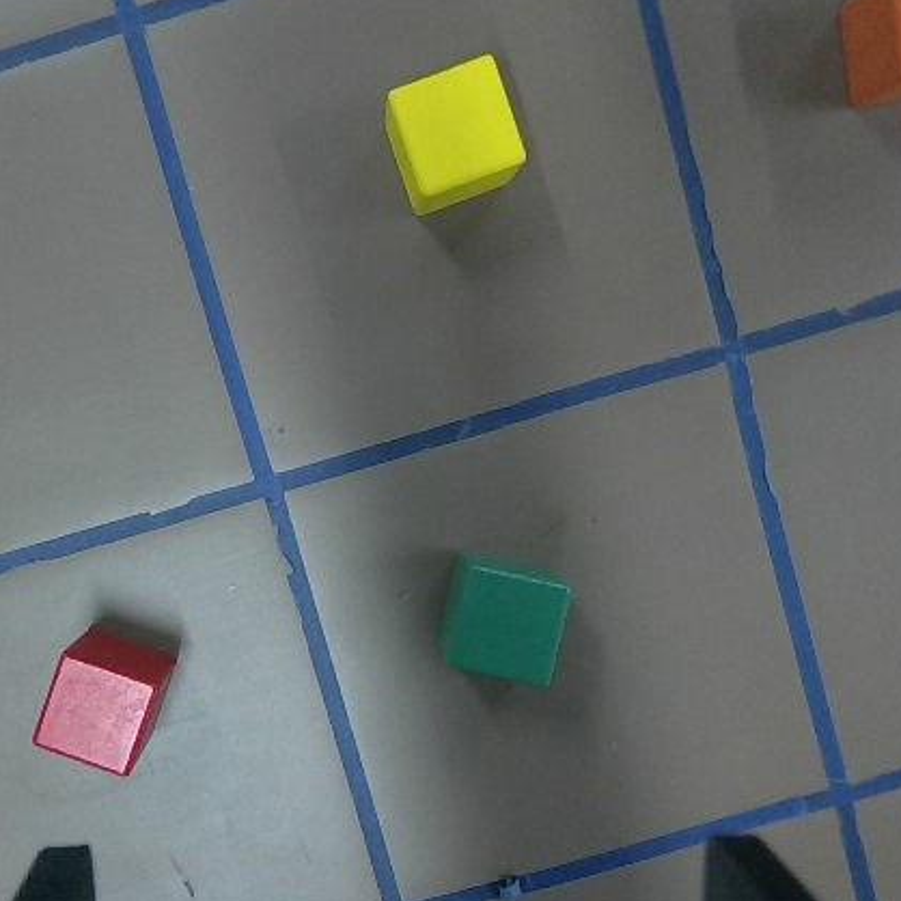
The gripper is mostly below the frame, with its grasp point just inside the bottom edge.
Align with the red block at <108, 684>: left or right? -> left
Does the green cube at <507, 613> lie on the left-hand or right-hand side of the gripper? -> right
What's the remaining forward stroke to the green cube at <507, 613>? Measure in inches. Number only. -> 11.7
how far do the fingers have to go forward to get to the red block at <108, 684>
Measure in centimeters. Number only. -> 30.0
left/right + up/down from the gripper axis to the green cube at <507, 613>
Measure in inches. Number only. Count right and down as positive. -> 2.9, 1.0
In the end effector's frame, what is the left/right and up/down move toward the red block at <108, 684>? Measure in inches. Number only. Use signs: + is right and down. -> -4.3, 2.4
